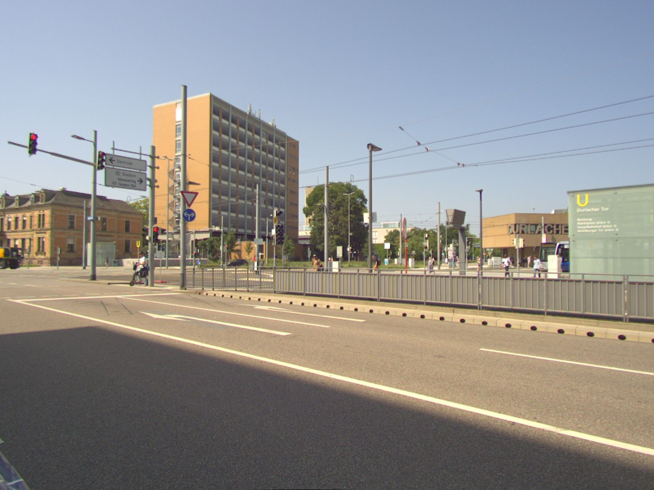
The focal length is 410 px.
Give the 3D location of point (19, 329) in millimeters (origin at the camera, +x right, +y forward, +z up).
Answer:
(-5924, 7573, -1583)

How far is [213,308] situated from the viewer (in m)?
11.5

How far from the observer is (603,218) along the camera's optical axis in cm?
1804

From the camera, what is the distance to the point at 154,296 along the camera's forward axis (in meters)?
15.1

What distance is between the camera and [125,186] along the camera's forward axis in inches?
748

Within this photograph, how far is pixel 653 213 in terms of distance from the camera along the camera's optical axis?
17134 millimetres

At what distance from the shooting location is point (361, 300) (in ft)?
40.6

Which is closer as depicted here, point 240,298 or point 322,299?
point 322,299

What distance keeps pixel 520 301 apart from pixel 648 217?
11607 millimetres

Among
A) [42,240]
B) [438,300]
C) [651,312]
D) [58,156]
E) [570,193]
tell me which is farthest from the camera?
[42,240]

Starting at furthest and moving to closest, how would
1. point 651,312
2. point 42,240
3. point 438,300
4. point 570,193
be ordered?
point 42,240, point 570,193, point 438,300, point 651,312

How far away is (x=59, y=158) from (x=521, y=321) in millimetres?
18348

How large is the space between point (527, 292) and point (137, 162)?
1772 centimetres

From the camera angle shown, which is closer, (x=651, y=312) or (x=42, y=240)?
(x=651, y=312)

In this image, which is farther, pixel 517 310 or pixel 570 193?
pixel 570 193

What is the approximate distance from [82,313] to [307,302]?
6.21 metres

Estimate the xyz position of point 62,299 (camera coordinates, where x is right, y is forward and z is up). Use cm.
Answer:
(-867, 1294, -175)

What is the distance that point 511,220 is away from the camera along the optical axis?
59886 mm

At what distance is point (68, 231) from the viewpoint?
72777 millimetres

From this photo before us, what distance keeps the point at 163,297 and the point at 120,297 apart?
145 cm

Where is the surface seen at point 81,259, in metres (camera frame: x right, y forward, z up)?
(-46.74, 75.16, -2.80)

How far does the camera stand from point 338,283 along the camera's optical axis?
1292cm

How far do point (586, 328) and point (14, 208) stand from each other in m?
95.0
